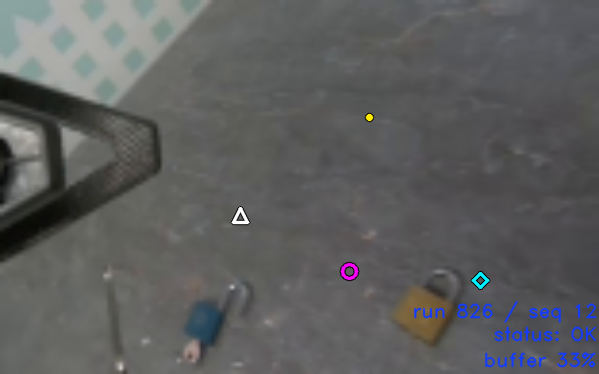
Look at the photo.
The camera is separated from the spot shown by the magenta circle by thirty-nine centimetres.
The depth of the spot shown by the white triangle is forty-five centimetres.
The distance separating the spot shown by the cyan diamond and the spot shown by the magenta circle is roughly eight centimetres.
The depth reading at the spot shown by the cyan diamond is thirty-six centimetres.
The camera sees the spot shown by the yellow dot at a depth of forty-six centimetres.
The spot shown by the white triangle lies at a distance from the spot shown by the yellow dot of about thirteen centimetres.
